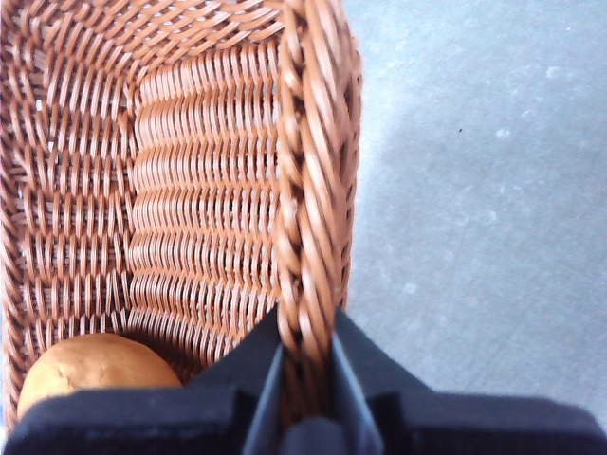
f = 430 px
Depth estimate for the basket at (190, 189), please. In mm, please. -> 203 mm
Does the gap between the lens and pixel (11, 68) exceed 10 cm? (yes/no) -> yes
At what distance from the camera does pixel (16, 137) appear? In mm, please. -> 199 mm
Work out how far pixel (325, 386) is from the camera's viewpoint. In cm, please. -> 9.5 cm
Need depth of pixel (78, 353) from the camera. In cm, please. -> 17.2 cm
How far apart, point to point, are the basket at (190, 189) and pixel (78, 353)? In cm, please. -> 8.3 cm
